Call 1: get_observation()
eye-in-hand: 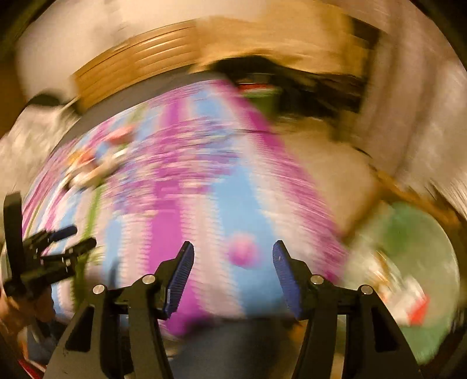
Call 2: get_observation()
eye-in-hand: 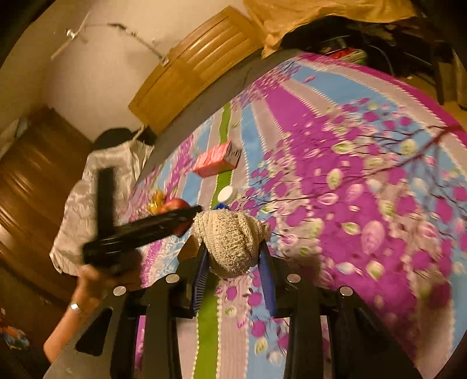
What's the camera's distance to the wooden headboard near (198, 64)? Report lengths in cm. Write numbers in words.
One hundred twenty-four centimetres
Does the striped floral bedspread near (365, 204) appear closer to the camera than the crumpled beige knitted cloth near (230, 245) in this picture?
No
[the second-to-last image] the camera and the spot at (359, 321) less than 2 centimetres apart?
No
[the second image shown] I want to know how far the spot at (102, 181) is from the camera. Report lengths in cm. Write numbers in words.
Fourteen centimetres
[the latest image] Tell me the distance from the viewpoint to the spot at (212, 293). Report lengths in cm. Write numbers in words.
Twenty-two centimetres
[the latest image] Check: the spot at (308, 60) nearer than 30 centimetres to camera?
No
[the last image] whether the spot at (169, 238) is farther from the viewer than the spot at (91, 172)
No
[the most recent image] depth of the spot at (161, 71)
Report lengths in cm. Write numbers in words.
One hundred twenty-eight centimetres
